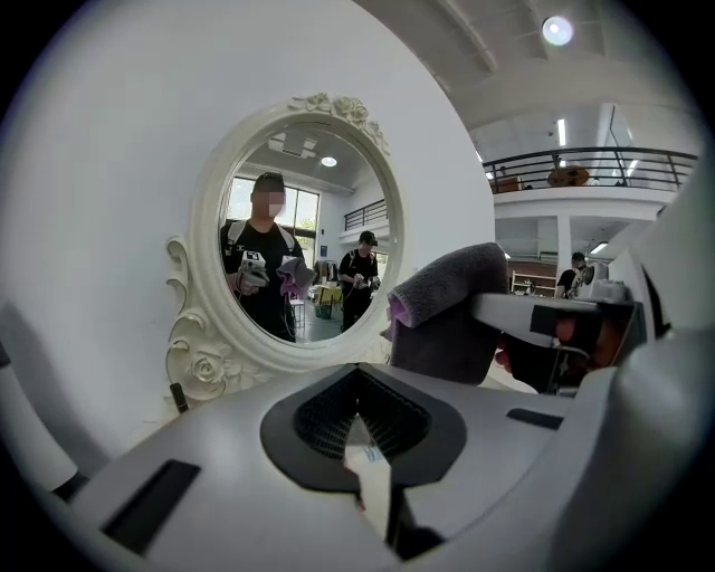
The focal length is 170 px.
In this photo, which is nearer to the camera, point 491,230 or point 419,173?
point 419,173

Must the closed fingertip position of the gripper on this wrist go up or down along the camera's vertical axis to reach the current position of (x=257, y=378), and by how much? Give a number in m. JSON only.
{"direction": "down", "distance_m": 0.134}

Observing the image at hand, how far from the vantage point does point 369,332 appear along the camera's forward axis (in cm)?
43.7

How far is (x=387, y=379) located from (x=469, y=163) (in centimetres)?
140.7

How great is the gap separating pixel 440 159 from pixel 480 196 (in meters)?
0.705

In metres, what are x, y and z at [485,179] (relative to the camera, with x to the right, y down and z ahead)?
(1.142, -0.936, 1.139)

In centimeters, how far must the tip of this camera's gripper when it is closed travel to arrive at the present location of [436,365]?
6.7

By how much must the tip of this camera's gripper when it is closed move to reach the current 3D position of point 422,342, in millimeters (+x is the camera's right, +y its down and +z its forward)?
(46, -6, 20)

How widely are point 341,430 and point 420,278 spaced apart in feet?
0.383

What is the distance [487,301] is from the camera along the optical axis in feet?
0.373

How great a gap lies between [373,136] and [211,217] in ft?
1.450

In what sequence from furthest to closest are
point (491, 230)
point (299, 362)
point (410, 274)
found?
point (491, 230), point (410, 274), point (299, 362)

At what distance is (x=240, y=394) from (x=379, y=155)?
56.2cm

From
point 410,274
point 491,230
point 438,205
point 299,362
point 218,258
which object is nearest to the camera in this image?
point 218,258

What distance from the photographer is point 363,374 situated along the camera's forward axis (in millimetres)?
95

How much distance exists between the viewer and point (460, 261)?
0.122 metres

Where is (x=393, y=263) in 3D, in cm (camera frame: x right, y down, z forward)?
(11.1, -6.4, 49.7)

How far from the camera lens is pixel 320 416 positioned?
0.224 feet

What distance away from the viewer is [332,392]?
7.8cm

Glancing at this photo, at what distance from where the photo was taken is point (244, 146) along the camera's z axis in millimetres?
225

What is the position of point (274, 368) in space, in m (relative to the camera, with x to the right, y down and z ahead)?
(-0.165, 0.168, 0.299)

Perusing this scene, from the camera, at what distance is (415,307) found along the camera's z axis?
0.119 meters

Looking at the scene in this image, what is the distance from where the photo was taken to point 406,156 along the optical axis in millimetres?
461

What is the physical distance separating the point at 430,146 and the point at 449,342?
31.16 inches

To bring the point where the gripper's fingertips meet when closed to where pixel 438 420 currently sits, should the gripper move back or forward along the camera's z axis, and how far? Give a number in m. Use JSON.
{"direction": "back", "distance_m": 0.062}

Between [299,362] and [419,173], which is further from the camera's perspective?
[419,173]

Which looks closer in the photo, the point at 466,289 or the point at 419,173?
the point at 466,289
